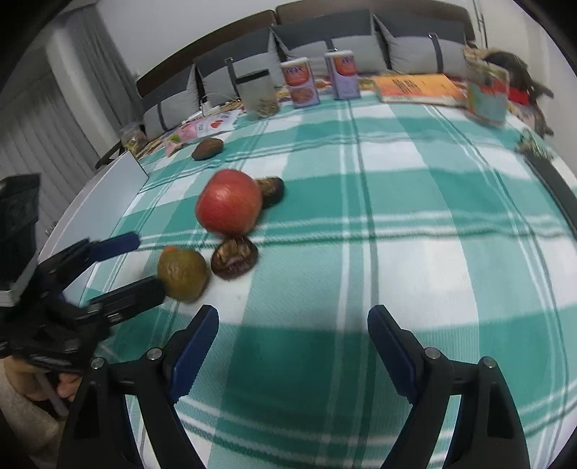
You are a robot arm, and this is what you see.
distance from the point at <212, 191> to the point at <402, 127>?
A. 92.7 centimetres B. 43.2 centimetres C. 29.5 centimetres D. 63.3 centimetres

C

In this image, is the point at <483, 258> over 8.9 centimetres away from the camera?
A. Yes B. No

A

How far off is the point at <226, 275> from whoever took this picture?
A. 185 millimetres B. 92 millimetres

A

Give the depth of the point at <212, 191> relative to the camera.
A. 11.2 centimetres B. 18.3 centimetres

B

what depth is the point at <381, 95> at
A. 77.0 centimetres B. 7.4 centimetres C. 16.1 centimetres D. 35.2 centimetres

D

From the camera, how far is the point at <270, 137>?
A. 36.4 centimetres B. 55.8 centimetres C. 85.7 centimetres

A

